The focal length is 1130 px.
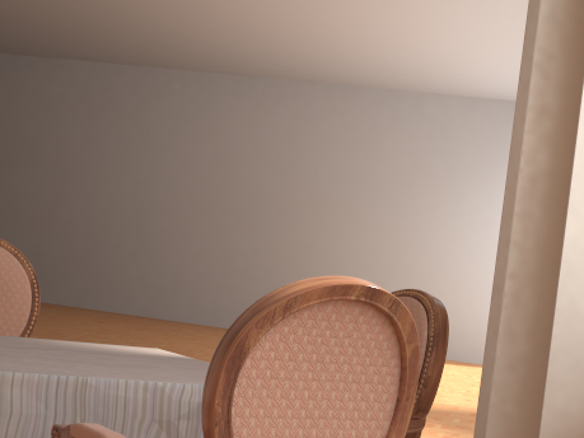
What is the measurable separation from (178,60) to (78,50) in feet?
5.33

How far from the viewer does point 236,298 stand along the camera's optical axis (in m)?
17.7

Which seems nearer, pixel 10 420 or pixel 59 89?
pixel 10 420

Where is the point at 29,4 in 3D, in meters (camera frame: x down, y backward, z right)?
(-2.78, -14.75, -3.40)

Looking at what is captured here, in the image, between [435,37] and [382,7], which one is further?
[435,37]

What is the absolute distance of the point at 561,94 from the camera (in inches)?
109

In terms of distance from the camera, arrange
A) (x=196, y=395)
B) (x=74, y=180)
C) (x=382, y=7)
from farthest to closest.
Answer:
(x=74, y=180), (x=382, y=7), (x=196, y=395)

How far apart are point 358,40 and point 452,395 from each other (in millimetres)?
5316

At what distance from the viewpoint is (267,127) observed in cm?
1783

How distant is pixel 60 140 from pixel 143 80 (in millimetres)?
1693

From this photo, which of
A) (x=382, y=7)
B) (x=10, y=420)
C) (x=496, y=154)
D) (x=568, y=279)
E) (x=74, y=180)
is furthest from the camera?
(x=74, y=180)

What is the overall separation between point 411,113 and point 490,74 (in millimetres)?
2221

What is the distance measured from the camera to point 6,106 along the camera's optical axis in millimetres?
18763

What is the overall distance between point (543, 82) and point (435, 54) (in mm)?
11954

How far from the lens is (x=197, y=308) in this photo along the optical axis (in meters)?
17.8

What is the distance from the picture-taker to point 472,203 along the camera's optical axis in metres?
17.1

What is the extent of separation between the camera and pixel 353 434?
1.84 metres

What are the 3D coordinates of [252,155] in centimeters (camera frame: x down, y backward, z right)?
(-99, -1785, -62)

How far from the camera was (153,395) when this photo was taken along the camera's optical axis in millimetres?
2227

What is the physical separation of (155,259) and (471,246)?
16.4 ft

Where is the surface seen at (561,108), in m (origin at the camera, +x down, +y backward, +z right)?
(-0.27, -2.76, 0.66)

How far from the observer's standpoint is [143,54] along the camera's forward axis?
1724 centimetres

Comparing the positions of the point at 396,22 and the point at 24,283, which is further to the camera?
the point at 396,22
